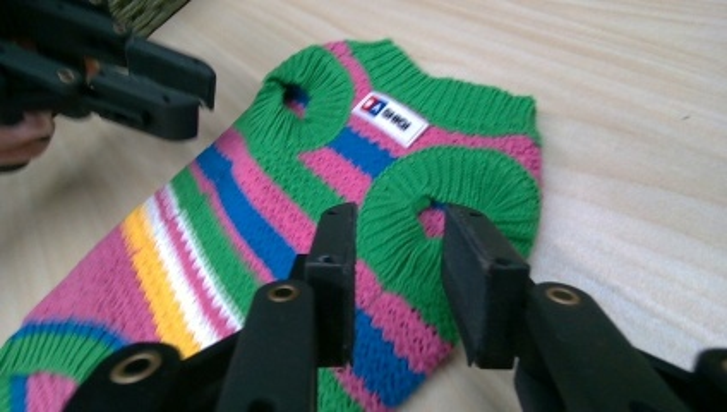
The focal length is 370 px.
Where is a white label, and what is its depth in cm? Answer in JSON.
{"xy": [378, 109], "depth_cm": 16.7}
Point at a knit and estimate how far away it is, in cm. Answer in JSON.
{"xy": [162, 285], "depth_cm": 16.8}
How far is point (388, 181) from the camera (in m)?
0.153
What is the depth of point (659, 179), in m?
0.124
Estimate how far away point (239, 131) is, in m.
0.195
